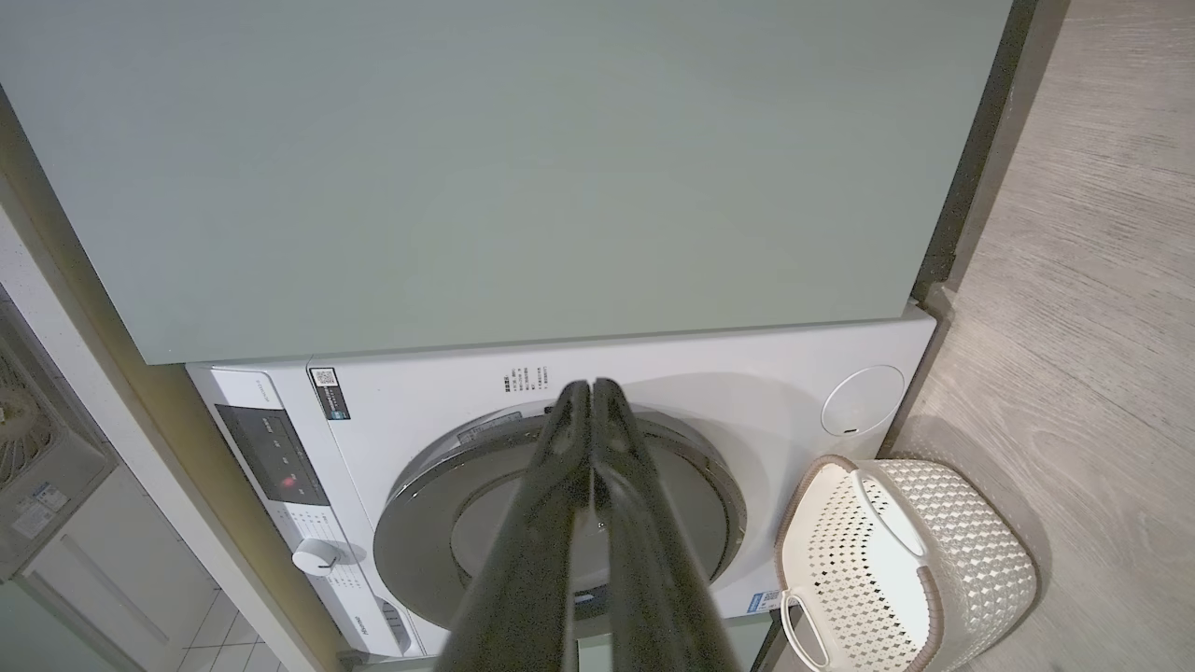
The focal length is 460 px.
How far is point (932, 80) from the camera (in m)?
0.384
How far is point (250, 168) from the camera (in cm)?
34.3
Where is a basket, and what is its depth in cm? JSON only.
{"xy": [971, 551], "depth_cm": 43.4}
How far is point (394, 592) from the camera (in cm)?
58.1
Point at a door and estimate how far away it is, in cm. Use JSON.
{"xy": [439, 496], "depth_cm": 51.5}
